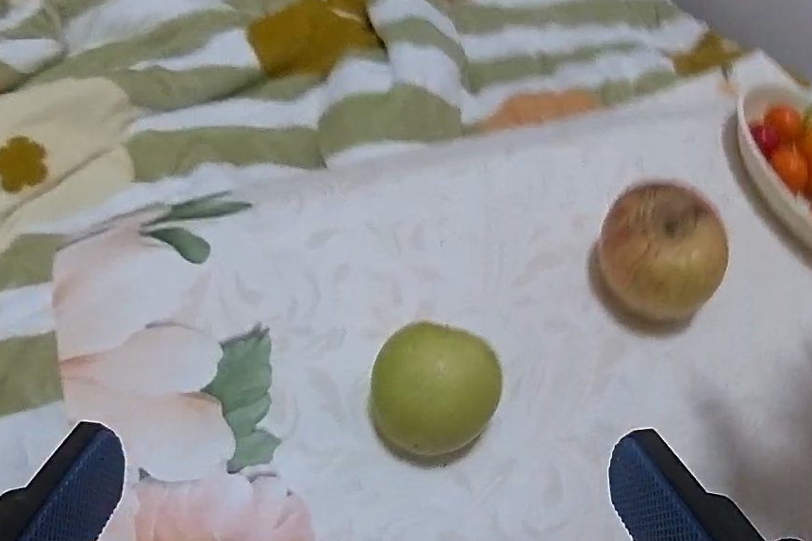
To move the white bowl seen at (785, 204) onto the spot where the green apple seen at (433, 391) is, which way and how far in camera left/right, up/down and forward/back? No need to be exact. Left by 260 mm, down by 90 mm and back by 106 mm
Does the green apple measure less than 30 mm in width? No
